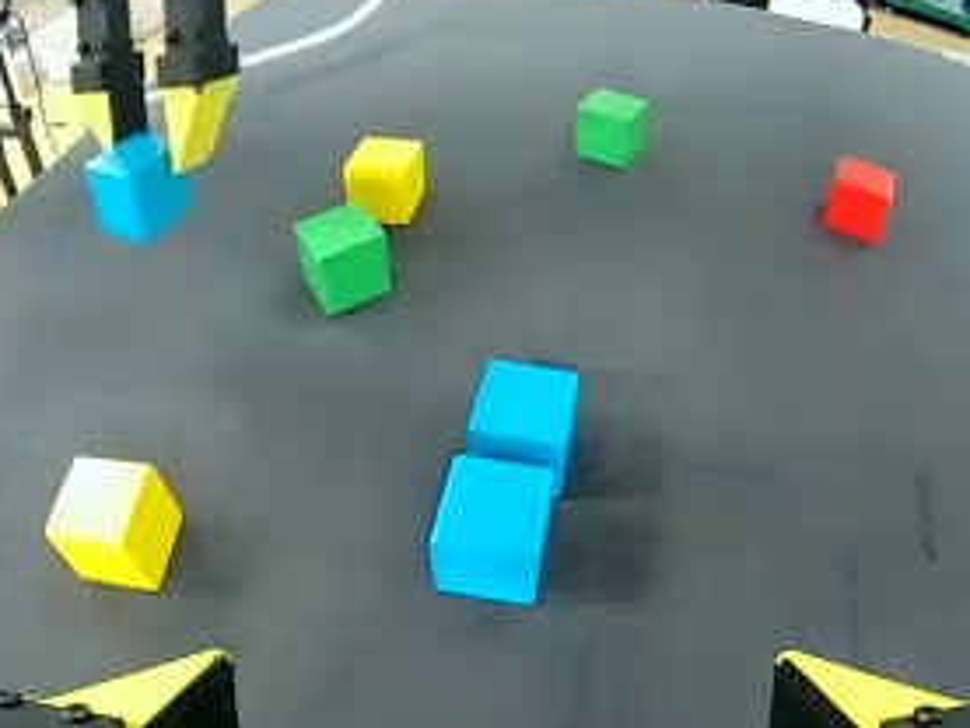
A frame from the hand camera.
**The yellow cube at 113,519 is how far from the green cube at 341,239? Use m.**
0.143 meters.

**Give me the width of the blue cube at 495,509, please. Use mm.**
30 millimeters.

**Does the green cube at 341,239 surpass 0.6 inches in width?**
Yes.

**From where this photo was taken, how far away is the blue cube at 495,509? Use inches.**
7.9 inches.

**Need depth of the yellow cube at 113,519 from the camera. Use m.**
0.191 meters.

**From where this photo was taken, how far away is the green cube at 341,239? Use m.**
0.282 meters.

